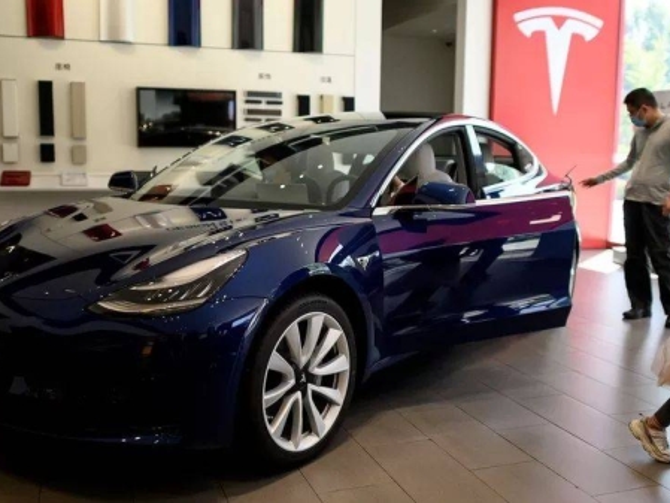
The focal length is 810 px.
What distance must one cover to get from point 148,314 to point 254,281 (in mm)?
352

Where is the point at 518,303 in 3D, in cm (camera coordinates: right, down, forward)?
(87, 25, 382)

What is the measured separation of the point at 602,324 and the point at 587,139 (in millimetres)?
4073

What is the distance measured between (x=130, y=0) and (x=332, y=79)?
1883mm

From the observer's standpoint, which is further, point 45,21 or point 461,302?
point 45,21

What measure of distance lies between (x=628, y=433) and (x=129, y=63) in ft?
17.4

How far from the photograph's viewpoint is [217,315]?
249cm

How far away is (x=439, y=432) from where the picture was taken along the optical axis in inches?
129

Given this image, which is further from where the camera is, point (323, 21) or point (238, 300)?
point (323, 21)

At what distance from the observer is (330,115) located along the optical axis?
13.1 ft

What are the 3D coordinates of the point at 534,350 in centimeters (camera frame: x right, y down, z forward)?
(116, 57, 465)

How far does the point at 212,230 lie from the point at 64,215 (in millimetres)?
747

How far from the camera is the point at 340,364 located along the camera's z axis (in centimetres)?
296

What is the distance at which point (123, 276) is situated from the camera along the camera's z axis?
8.33 ft

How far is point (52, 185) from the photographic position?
685cm

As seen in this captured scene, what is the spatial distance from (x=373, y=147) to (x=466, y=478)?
1.43m

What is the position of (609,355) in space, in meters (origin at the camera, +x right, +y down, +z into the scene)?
(1.57, 0.60, 4.58)

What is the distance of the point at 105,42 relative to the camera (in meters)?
6.94

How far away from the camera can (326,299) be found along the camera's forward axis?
288cm

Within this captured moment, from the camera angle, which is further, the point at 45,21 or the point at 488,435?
the point at 45,21

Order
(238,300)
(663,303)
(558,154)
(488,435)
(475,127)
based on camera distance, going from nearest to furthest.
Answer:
(238,300), (488,435), (475,127), (663,303), (558,154)

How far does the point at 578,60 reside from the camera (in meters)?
8.81

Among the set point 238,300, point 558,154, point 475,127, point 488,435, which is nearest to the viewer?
point 238,300
